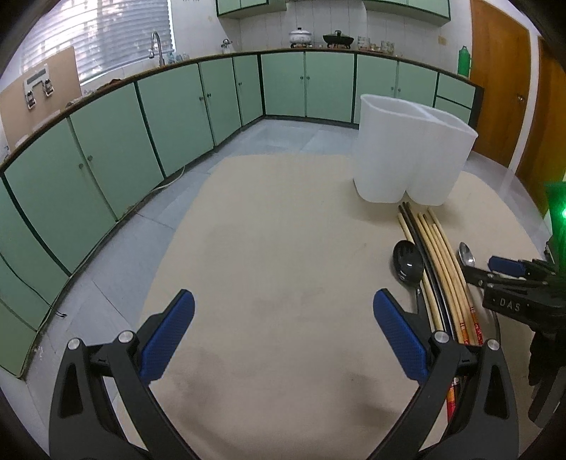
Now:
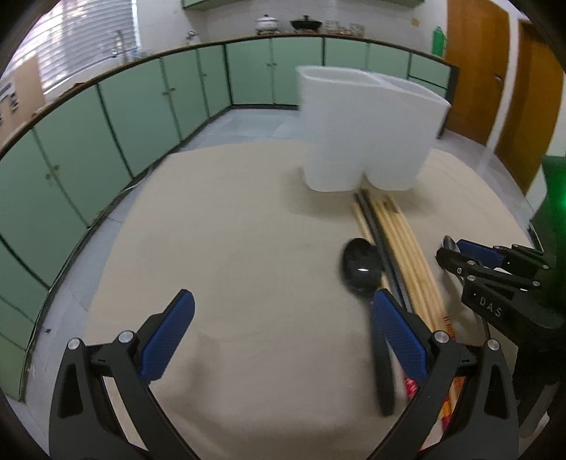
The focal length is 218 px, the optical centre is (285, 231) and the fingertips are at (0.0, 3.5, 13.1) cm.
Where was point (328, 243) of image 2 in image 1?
[382, 244]
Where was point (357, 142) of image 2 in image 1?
[407, 163]
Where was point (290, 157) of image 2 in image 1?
[340, 171]
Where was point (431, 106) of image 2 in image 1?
[465, 137]
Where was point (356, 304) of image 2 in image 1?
[405, 291]
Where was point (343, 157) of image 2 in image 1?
[394, 174]
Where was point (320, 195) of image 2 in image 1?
[371, 205]
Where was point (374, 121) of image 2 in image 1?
[422, 147]
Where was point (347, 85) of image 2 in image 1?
[401, 117]
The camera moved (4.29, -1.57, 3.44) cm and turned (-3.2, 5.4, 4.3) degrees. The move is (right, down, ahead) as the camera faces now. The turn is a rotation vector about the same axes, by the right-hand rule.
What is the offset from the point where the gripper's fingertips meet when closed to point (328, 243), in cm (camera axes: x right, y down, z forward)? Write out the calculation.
Same point in image 1: (382, 244)
Lens distortion: too large to triangulate
Depth by eye ≈ 18.6 cm
Right of the camera = (x − centre x) × depth / focal length = (328 − 285) × 18.6 / 218 = 3.7 cm
Down from the camera = (y − centre y) × depth / focal length = (243 − 231) × 18.6 / 218 = 1.0 cm
Offset = (right, down, depth) − fingertips = (3.7, 1.0, 18.6) − (0.0, 3.5, 13.1) = (3.7, -2.5, 5.5) cm
Between the fingers? no
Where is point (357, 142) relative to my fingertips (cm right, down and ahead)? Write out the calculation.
Same point in image 1: (407, 163)
Lens distortion: too large to triangulate
Depth by eye ≈ 17.4 cm
Right of the camera ≈ 6.4 cm
Down from the camera ≈ -8.0 cm
Offset = (right, down, depth) − fingertips = (6.4, -8.0, 17.4) − (0.0, 3.5, 13.1) = (6.4, -11.5, 4.3) cm
Between the fingers? no
